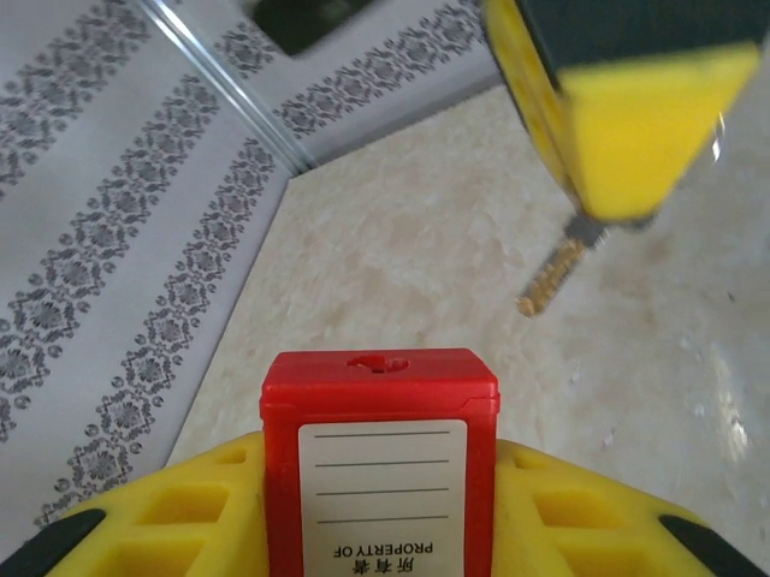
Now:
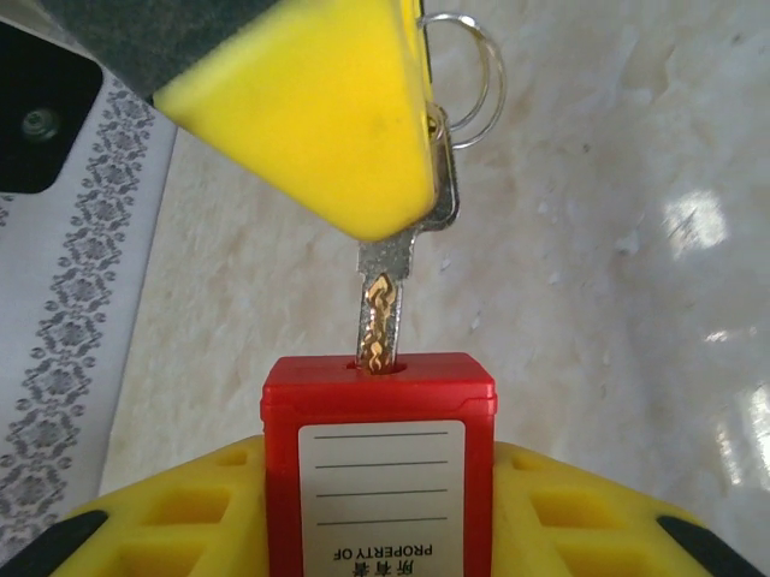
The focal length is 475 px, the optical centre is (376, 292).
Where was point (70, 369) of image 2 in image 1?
[140, 404]
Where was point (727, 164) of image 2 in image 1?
out of view
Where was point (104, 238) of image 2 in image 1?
[199, 286]
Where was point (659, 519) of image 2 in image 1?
on the gripper
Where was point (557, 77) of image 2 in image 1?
[697, 231]
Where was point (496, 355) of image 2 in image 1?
[632, 474]
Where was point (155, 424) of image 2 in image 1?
hidden
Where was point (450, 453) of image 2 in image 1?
moved
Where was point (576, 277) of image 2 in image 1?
[723, 413]
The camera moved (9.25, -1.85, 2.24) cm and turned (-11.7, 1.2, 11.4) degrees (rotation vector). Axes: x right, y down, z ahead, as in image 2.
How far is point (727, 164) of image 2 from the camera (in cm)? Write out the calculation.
In image 1: out of view, so can't triangulate
Depth by eye ≈ 23.2 cm
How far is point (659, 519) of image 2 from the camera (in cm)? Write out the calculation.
In image 1: it moves with the camera, so can't triangulate
Depth by eye ≈ 6.3 cm
